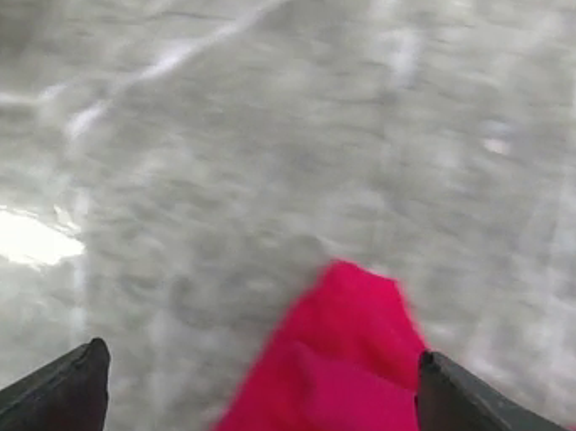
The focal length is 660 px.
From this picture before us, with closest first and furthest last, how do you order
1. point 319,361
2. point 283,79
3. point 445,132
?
point 319,361 → point 283,79 → point 445,132

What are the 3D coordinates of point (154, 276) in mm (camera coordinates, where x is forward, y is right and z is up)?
(271, -55, -26)

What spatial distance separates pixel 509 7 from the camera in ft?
1.077

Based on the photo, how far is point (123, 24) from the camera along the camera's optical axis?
0.276 meters

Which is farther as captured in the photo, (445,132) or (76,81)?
(445,132)

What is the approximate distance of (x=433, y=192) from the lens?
0.309m

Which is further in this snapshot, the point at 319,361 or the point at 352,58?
the point at 352,58

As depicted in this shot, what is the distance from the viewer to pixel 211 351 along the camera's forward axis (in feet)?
0.902

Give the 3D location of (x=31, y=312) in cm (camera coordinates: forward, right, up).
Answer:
(25.6, -10.1, -3.8)

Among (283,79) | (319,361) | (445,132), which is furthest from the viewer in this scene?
(445,132)

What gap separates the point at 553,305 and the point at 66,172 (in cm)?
23.6

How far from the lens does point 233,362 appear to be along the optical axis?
0.908ft

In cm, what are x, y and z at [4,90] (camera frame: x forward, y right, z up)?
(26.1, -11.0, 4.8)

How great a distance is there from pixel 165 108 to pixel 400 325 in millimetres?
137

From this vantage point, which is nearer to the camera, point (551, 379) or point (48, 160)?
point (48, 160)

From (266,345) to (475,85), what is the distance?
0.158m

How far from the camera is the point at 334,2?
11.92 inches

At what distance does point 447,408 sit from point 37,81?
21.3 centimetres

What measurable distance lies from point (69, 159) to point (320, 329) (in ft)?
0.402

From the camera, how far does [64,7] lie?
10.63 inches

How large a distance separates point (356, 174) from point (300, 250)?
43mm

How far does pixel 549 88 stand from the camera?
0.332 metres

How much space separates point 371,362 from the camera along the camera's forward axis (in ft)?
0.895
